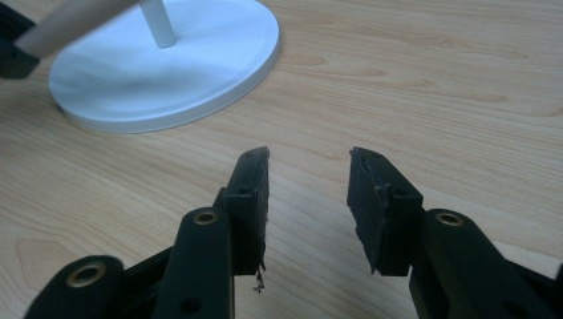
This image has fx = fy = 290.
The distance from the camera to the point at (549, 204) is 15 cm.
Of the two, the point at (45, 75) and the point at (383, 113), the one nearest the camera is the point at (383, 113).
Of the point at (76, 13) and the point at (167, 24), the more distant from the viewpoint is the point at (167, 24).
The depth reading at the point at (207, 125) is 21 cm.
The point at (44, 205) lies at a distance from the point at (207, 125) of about 11 cm.
